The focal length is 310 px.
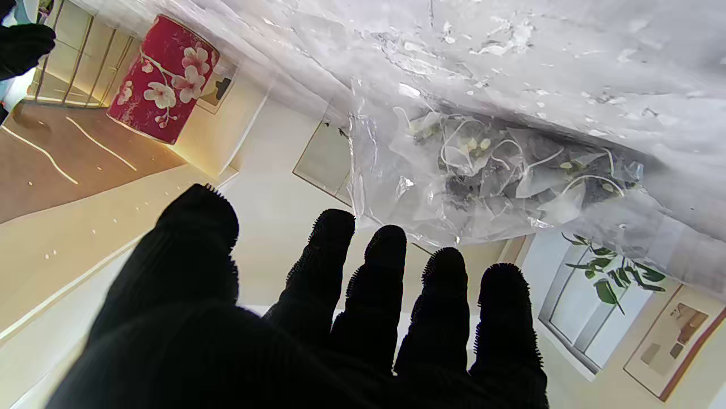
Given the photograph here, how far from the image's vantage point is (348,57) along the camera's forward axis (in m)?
0.278

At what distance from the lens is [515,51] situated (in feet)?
0.543

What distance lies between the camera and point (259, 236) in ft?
2.097

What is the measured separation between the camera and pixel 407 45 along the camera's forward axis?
21.1cm

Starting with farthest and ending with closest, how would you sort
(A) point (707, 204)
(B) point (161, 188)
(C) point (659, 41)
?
(B) point (161, 188)
(A) point (707, 204)
(C) point (659, 41)

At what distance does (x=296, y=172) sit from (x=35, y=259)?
821 millimetres

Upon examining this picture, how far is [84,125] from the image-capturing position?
2.920 ft

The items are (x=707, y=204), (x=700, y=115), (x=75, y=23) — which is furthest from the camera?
(x=75, y=23)

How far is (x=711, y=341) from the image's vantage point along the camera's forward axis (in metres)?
0.427

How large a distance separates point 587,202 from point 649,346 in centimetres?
41.5

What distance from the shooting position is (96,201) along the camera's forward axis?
0.823m

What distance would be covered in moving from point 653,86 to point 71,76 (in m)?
1.299

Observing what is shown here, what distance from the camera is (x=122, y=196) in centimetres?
79.4

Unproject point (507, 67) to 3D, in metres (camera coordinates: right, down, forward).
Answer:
(0.090, -0.085, 0.181)

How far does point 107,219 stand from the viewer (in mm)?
789

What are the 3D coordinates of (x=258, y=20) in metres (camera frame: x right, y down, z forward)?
(-0.092, -0.184, 0.298)

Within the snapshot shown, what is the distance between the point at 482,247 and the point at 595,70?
387mm

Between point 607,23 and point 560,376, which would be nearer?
point 607,23

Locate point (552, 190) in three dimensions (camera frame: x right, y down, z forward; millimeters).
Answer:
(146, -15, 227)

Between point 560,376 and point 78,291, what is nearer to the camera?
point 560,376

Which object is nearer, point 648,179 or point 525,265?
point 648,179

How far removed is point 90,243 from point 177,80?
0.585m

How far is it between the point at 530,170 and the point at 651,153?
0.219 feet
